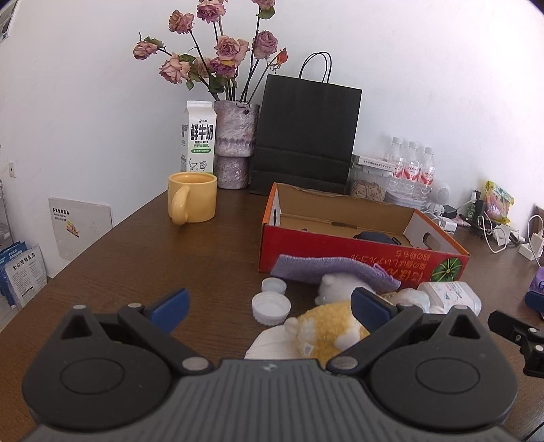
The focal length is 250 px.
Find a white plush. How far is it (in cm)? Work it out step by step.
Pixel: (337, 286)
Opposite edges: (317, 290), (365, 282)
Span in the image = √((365 − 317)² + (290 − 282)²) = 49 px
True span ≈ 5.3 cm
Depth = focal length × true span / span in the image = 250 × 5.3 / 49 = 27.0 cm
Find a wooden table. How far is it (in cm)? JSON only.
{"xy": [136, 258], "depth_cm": 32.5}
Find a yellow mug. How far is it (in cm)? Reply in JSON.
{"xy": [192, 197], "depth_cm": 43.2}
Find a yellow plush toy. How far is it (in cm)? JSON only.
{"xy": [329, 323], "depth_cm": 18.2}
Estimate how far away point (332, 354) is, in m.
0.173
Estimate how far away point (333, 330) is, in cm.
17.6
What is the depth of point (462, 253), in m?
0.321
